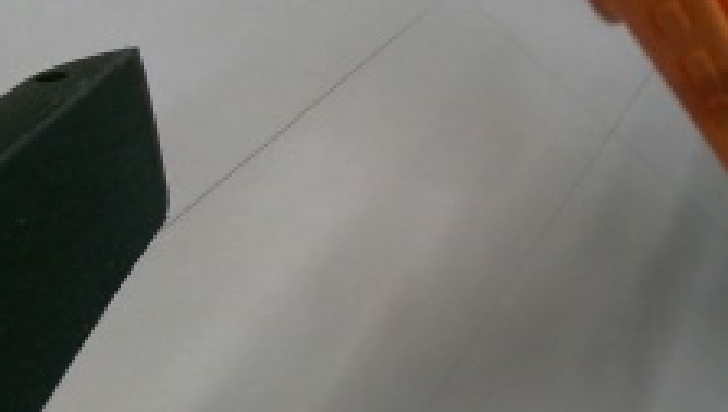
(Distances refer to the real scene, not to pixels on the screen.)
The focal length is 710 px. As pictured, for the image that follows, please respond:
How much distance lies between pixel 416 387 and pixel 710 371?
121 millimetres

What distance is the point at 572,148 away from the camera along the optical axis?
0.923ft

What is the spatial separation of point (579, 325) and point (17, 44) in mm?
201

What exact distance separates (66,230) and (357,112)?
181 millimetres

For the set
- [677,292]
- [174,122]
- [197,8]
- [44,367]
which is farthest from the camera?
[677,292]

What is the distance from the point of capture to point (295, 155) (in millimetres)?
237

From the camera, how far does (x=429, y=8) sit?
28.5cm

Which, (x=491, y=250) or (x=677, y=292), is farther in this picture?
(x=677, y=292)

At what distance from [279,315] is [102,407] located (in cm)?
4.9

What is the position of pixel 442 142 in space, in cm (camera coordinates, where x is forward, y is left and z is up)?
(25.9, -2.9, 2.4)

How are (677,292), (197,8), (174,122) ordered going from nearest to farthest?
(174,122), (197,8), (677,292)

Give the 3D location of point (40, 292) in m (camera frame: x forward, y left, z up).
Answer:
(0.073, 0.030, -0.008)

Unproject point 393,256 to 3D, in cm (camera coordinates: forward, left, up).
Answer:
(23.4, -1.0, -1.6)

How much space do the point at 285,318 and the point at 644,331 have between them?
13.3cm

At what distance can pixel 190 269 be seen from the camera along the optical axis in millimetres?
211

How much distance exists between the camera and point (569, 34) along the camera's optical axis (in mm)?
310

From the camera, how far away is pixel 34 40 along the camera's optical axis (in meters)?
0.224

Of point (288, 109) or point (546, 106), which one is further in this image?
point (546, 106)

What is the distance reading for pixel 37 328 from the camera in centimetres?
7.3

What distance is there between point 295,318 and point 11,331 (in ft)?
0.485

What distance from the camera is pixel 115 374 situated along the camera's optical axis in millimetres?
195

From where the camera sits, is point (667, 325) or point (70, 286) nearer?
point (70, 286)

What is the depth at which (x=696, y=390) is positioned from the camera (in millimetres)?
253
